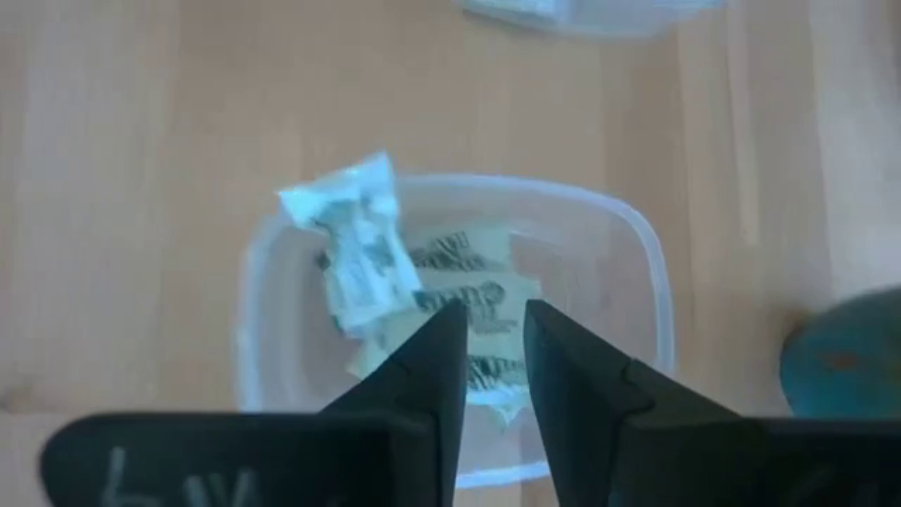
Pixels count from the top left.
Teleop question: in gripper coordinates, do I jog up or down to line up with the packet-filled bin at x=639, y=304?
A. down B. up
A

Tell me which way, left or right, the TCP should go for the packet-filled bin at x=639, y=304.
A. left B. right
B

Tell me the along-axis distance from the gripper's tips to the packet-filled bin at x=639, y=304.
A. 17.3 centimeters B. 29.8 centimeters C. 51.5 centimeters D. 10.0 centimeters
D

